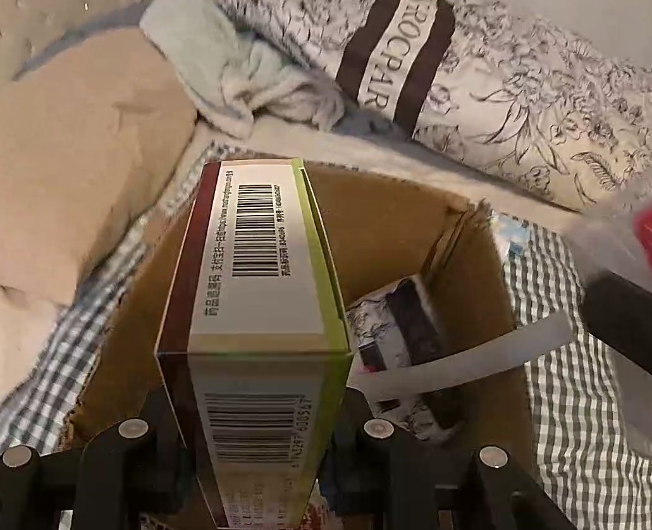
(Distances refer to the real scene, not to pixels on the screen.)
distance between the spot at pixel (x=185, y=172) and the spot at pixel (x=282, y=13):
29.6 centimeters
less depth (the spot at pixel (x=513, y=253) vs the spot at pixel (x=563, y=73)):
the spot at pixel (x=513, y=253)
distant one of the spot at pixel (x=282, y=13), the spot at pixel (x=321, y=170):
the spot at pixel (x=282, y=13)
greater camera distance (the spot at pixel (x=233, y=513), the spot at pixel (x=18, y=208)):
the spot at pixel (x=18, y=208)
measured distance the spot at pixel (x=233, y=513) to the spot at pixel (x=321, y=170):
25.7 centimeters
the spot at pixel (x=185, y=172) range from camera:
51.5 centimeters
